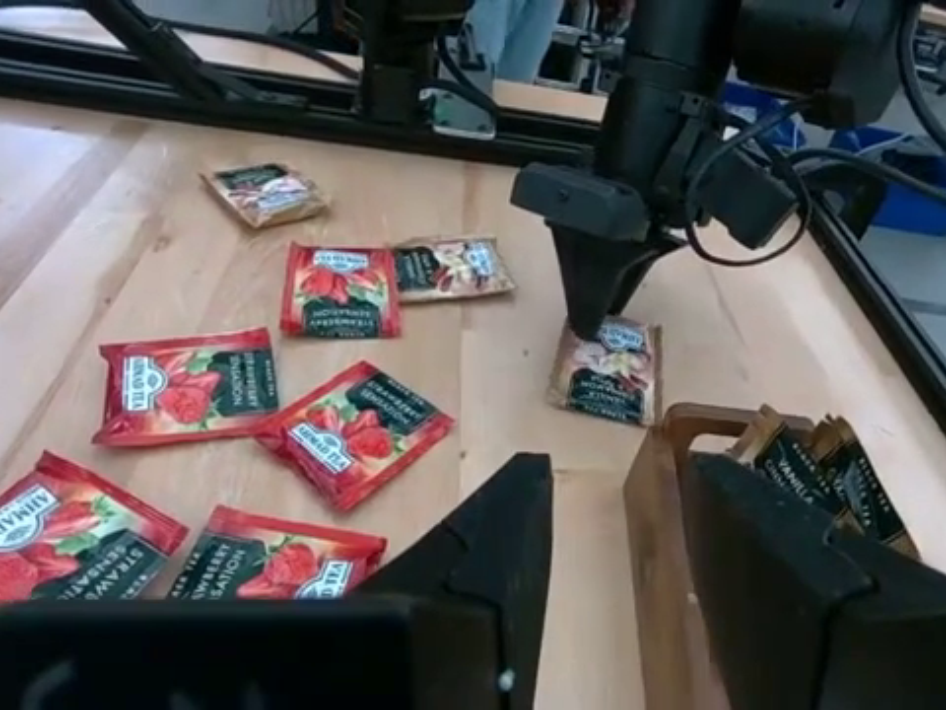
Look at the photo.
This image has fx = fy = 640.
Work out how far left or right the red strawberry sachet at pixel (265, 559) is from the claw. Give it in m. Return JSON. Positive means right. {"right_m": -0.127}
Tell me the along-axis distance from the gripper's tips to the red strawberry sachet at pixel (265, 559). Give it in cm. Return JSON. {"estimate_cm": 11.2}
